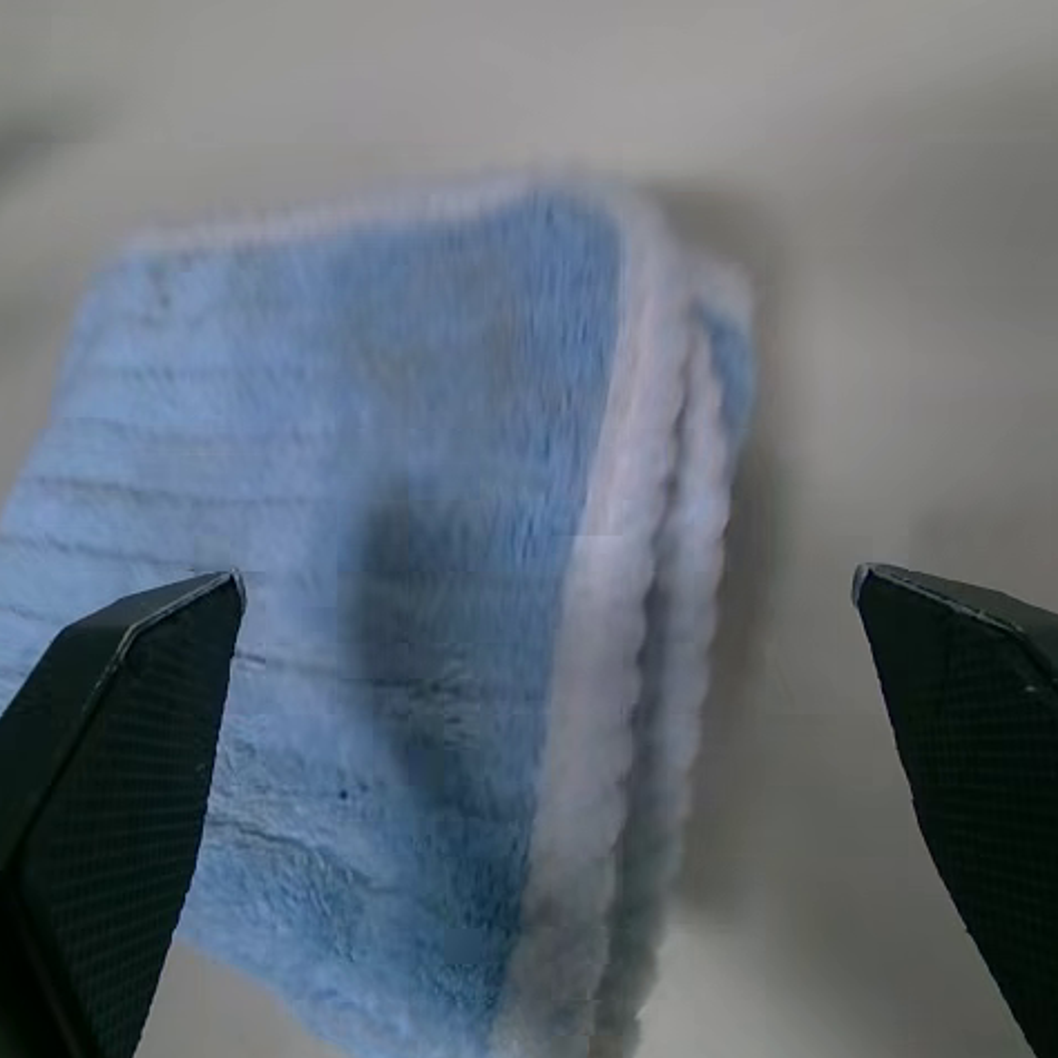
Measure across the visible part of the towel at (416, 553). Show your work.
Real size ~ 11.8 cm
Edge pixels: (223, 957), (596, 181)
Size in pixels = sqrt((596 - 223)**2 + (957 - 181)**2) = 861 px
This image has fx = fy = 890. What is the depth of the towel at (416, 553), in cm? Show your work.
Distance from the camera = focal length * real size / size in pixels = 890 * 11.8 / 861 = 12.2 cm
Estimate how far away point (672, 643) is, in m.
0.108
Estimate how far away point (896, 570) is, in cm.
9.5
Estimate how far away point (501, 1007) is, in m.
0.094
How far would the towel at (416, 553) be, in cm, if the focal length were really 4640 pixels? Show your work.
Distance from the camera = focal length * real size / size in pixels = 4640 * 11.8 / 861 = 63.6 cm
